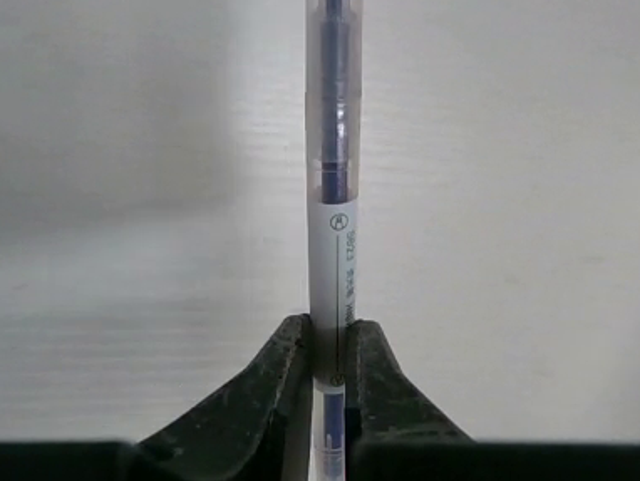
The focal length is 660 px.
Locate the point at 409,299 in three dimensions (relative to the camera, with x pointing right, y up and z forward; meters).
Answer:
(0.031, -0.020, 0.226)

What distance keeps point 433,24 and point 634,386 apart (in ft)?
0.718

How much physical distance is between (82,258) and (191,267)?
2.9 cm

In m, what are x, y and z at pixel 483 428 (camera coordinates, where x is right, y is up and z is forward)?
(0.070, -0.081, 0.277)

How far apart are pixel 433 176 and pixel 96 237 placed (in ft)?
0.330

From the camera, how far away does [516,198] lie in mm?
223

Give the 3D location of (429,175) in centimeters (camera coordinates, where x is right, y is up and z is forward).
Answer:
(3.4, 2.0, 20.5)

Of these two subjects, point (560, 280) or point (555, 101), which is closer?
point (555, 101)

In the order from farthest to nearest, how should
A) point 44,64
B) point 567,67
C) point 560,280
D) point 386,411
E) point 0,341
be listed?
point 560,280 > point 567,67 > point 0,341 > point 44,64 > point 386,411

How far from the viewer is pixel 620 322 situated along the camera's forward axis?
0.920 feet

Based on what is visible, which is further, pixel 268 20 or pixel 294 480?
pixel 268 20

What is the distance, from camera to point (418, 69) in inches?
7.34

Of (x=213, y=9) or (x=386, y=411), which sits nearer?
(x=386, y=411)

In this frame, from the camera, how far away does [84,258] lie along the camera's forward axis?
176 millimetres

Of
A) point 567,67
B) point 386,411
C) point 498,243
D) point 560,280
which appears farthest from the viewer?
point 560,280

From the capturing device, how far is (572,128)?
218mm

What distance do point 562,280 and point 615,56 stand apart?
87 mm

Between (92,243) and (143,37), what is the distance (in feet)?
0.180

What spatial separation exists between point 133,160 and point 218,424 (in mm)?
100

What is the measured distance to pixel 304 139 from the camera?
184 mm

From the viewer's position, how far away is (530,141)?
8.42 inches

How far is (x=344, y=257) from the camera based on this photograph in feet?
0.427

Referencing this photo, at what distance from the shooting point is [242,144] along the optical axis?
0.178 m
